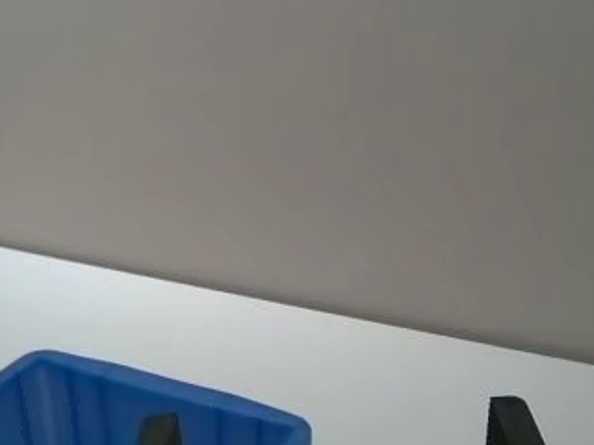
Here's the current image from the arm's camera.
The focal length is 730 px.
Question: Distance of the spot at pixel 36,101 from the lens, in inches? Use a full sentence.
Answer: From the viewpoint of this photo, the spot at pixel 36,101 is 26.4 in away.

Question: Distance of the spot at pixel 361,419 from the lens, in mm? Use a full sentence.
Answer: Along the camera's viewing axis, the spot at pixel 361,419 is 480 mm out.

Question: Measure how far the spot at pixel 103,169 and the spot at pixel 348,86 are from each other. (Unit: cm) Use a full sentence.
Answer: From the spot at pixel 103,169 to the spot at pixel 348,86 it is 24.8 cm.

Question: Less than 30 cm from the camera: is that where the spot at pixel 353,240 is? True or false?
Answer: false

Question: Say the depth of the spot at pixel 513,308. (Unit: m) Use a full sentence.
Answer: The spot at pixel 513,308 lies at roughly 0.564 m from the camera.

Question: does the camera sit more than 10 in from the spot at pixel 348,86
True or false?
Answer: true

